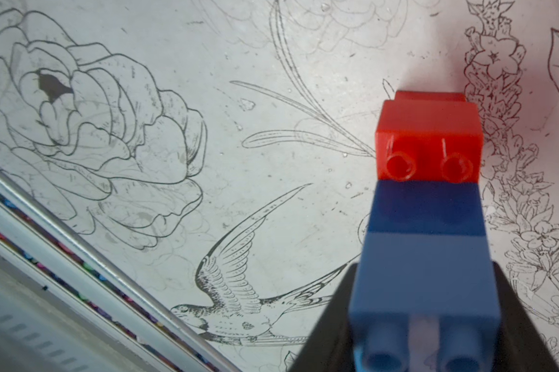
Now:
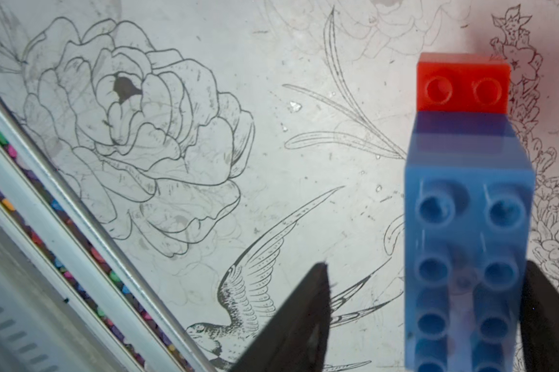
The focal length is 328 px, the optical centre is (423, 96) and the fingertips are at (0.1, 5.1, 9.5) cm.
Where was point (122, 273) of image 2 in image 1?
[95, 264]
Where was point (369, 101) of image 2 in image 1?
[330, 97]
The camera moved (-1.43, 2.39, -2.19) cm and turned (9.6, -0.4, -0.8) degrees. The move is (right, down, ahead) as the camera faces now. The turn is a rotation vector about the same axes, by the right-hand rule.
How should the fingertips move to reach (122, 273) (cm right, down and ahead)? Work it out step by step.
Same point in image 1: (95, 264)
Lens distortion: small
With the camera's turn undone = (95, 264) rotated by (-9.6, 0.4, 0.8) degrees = (61, 334)
Shift in x = 61 − 122 = -61 px
Pixels from centre = 61 − 423 = -362 px
Depth = (focal length × move right − pixels from centre × move ahead) ÷ shift = (328 × (-1.43) − (-362) × (-2.19)) ÷ (-61) = (-469.04 − 792.78) ÷ (-61) = -1261.82 ÷ (-61) = 20.7 cm
Right of the camera ≈ -19.0 cm
Down from the camera ≈ 10.5 cm
Offset = (right, down, depth) − fingertips = (-19.0, 10.5, 20.7) − (0.1, 5.1, 9.5) = (-19.1, 5.4, 11.2) cm
Between the fingers? no
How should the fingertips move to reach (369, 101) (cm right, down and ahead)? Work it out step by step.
Same point in image 1: (330, 97)
Lens distortion: small
With the camera's turn undone = (330, 97) rotated by (-9.6, 0.4, 0.8) degrees = (331, 151)
Shift in y = 151 − 101 = 50 px
Pixels from centre = 151 − 96 = 55 px
Depth = (focal length × move down − pixels from centre × move ahead) ÷ shift = (328 × 2.39 − 55 × (-2.19)) ÷ 50 = (783.92 − (-120.45)) ÷ 50 = 904.37 ÷ 50 = 18.1 cm
Right of the camera = (x − centre x) × depth ÷ focal length = (369 − 423) × 18.1 ÷ 328 = -3.0 cm
Down from the camera = (y − centre y) × depth ÷ focal length = (101 − 96) × 18.1 ÷ 328 = 0.3 cm
Offset = (right, down, depth) − fingertips = (-3.0, 0.3, 18.1) − (0.1, 5.1, 9.5) = (-3.1, -4.8, 8.6) cm
Between the fingers? no
